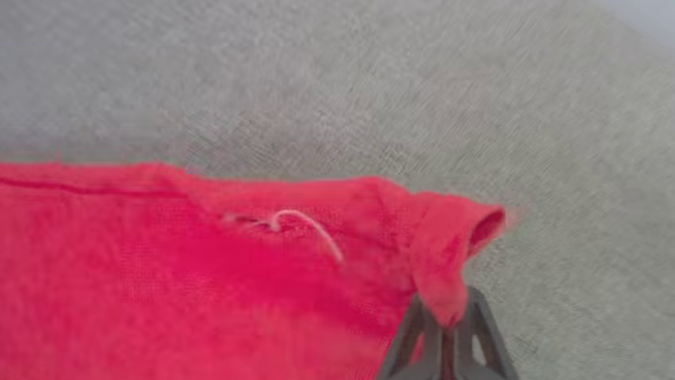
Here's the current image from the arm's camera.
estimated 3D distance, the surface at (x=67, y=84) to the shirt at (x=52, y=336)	9.7 cm.
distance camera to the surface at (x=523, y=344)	17.2 cm.
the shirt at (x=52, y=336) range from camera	18.0 cm.
